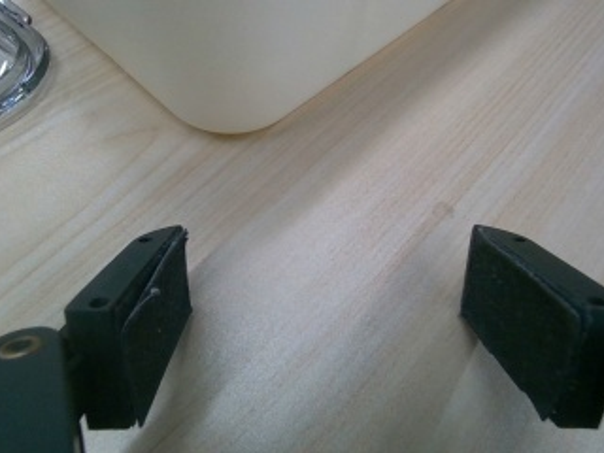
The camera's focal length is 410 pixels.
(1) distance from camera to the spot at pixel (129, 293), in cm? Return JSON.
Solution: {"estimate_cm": 6.5}
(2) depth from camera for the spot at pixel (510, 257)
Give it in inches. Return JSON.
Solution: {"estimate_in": 2.9}
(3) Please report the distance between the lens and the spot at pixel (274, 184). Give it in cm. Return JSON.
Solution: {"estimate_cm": 12.4}
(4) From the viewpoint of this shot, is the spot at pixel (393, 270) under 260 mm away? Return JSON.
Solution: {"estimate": true}
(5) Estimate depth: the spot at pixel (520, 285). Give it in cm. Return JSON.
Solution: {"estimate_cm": 7.1}
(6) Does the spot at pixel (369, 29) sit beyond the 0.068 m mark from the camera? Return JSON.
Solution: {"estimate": true}
